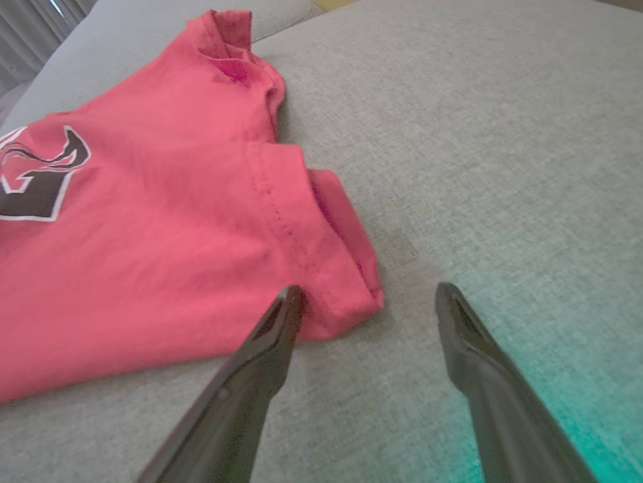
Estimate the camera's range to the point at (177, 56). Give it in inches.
10.6
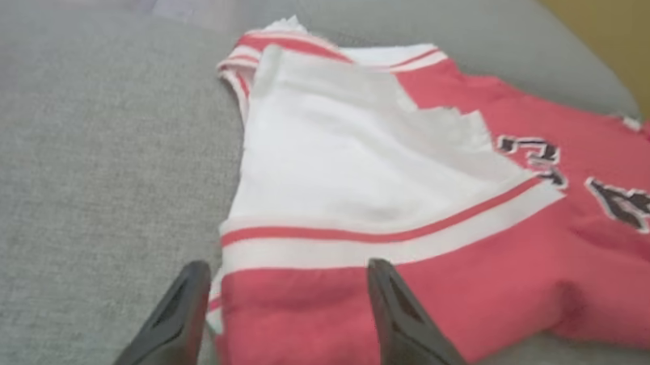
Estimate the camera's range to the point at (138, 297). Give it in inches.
4.4
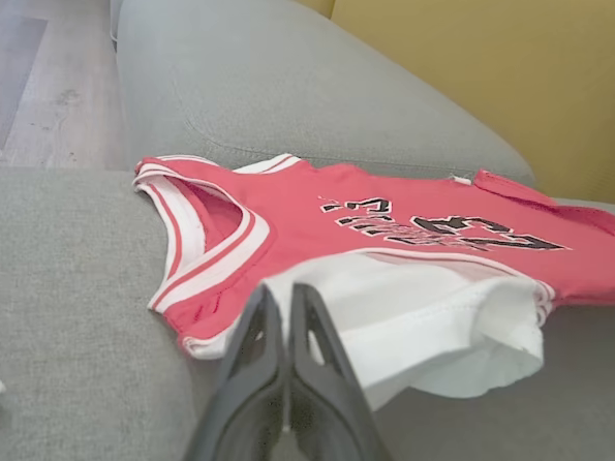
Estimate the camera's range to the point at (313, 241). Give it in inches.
11.9
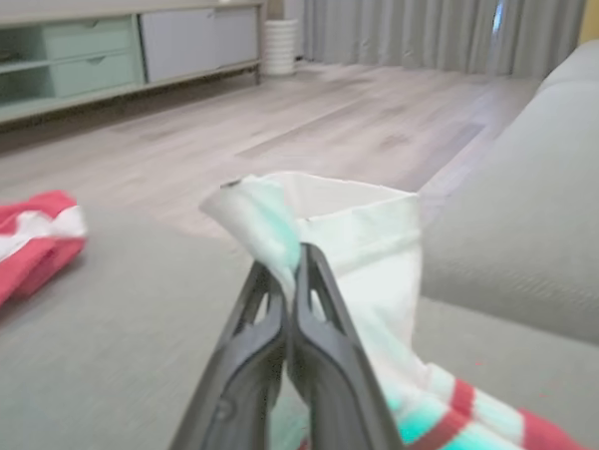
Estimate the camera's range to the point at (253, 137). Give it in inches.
81.7
